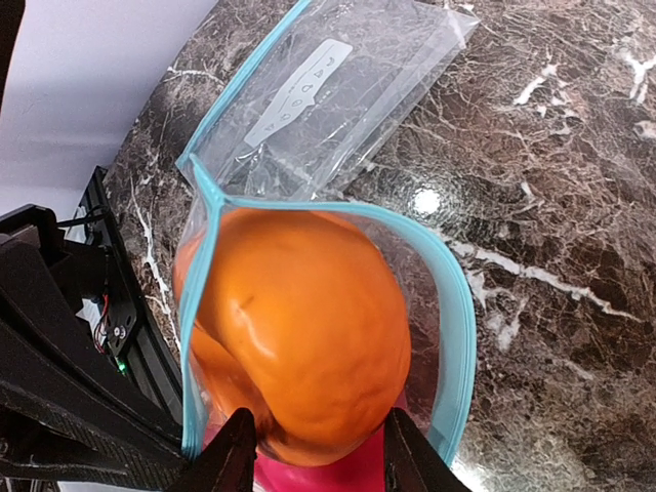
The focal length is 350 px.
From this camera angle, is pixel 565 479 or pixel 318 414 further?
pixel 565 479

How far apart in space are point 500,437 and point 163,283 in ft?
0.946

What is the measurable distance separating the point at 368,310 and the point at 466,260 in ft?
0.347

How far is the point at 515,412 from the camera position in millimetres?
138

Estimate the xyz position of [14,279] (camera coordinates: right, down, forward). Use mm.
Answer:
(-79, 8, 67)

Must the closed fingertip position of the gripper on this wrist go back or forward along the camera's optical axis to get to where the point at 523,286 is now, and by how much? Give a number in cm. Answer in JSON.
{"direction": "forward", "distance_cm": 5.5}

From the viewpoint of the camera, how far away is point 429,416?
0.524 feet

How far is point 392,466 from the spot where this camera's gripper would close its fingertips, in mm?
24

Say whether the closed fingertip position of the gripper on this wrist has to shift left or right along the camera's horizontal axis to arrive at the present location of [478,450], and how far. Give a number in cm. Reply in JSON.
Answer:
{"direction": "right", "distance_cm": 7.9}

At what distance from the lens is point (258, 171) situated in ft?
0.830

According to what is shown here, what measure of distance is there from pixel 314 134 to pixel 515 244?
0.148 m

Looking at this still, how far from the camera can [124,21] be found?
35.7 centimetres

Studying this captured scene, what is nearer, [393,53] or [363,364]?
[363,364]

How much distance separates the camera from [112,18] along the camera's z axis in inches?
13.59

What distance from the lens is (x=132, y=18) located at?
1.184 feet

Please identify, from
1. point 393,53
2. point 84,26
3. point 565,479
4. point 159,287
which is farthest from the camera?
point 84,26

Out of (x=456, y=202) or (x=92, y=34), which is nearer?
(x=456, y=202)

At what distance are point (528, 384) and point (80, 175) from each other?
1.998ft

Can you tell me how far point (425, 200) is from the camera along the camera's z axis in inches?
7.28

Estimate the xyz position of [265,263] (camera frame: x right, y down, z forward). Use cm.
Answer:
(-1.2, 0.4, 7.8)

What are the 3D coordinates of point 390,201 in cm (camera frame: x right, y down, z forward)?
(4.1, -2.6, 19.7)

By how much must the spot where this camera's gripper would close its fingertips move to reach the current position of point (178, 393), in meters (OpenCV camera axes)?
(-0.118, 0.071, 0.169)

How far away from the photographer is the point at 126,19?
35.8 cm

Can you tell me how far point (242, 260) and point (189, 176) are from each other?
0.248 meters

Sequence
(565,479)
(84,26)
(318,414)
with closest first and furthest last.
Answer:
(318,414) < (565,479) < (84,26)

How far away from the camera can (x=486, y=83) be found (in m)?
0.176

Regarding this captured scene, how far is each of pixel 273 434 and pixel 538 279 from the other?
0.450 ft
